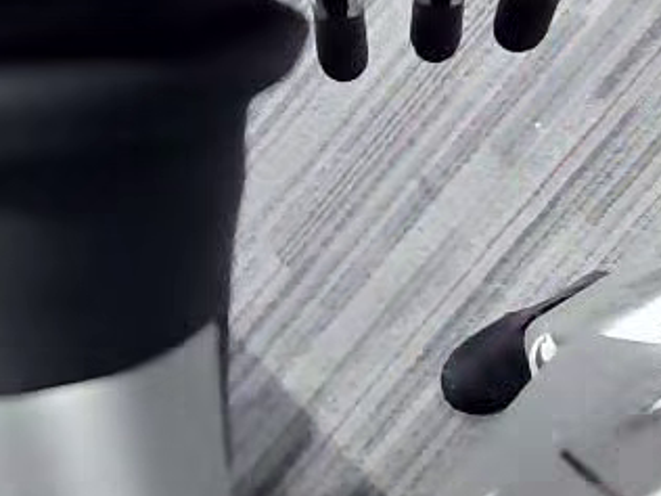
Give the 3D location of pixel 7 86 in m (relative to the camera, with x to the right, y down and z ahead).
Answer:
(-0.031, -0.016, 0.063)

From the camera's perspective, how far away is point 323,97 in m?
0.694

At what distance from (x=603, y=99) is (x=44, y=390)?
0.637m

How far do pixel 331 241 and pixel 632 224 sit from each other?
30.3cm

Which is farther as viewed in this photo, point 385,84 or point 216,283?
point 385,84

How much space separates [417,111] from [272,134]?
164mm

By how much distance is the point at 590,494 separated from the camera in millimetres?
132

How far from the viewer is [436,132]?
0.658 meters

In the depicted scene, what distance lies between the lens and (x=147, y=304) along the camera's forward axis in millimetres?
82

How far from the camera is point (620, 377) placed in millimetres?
241

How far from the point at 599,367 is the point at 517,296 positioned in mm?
357

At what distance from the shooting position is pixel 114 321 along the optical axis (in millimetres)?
81

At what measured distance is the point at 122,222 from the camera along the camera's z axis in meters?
0.075

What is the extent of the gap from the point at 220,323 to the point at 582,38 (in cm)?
63.6

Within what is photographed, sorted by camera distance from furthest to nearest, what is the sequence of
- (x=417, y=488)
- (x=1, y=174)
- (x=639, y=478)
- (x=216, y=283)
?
(x=417, y=488) > (x=639, y=478) > (x=216, y=283) > (x=1, y=174)

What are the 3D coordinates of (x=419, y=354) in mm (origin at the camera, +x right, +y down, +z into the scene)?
(90, 108, 649)

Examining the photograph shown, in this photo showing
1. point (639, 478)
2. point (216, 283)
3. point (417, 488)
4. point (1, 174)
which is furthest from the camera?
point (417, 488)

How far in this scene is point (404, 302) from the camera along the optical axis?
65.6cm

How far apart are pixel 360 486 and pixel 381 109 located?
39.1 centimetres

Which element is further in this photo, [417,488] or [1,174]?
[417,488]

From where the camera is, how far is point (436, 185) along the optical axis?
65.4 centimetres

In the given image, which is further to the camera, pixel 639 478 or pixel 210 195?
pixel 639 478

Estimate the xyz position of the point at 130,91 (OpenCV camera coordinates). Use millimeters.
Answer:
(-21, -16, 66)
